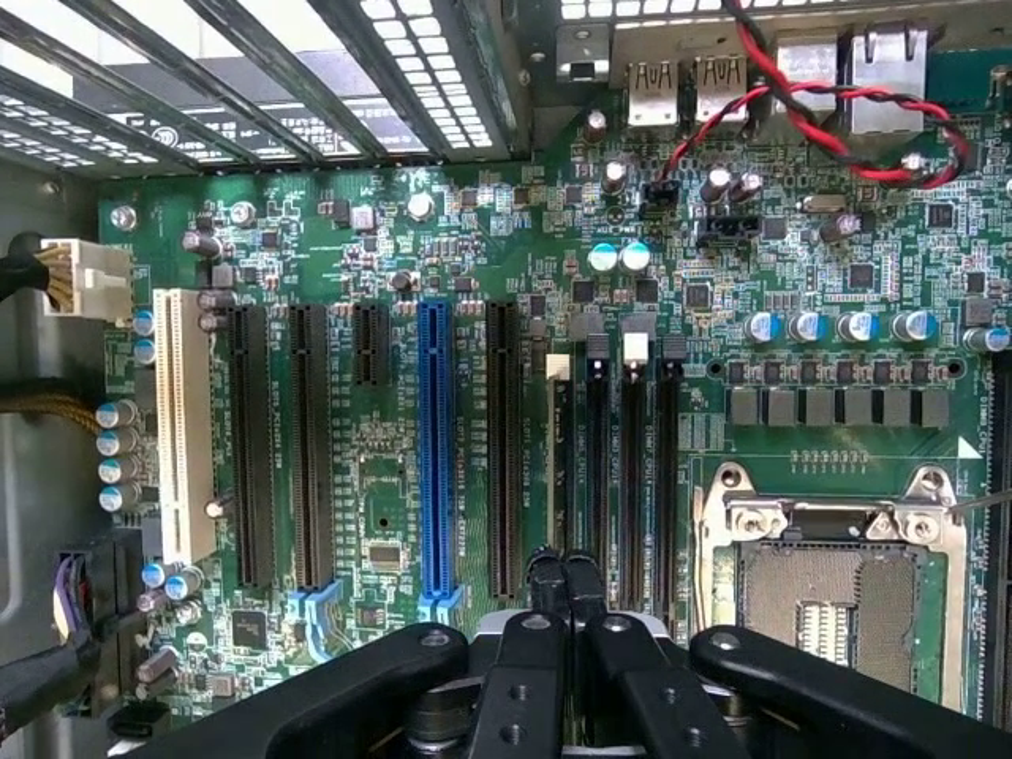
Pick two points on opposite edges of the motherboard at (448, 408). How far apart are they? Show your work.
Real size: about 26.8 cm
Edge pixels: (112, 411), (991, 404)
Size in pixels = sqrt((991 - 112)^2 + (411 - 404)^2) = 879 px
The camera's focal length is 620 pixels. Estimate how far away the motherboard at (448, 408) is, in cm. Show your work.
Distance from the camera = focal length * real size / size in pixels = 620 * 26.8 / 879 = 18.9 cm
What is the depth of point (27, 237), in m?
0.187
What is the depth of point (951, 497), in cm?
17.7
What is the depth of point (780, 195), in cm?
17.9
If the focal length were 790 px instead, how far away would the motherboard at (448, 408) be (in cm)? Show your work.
Distance from the camera = focal length * real size / size in pixels = 790 * 26.8 / 879 = 24.1 cm
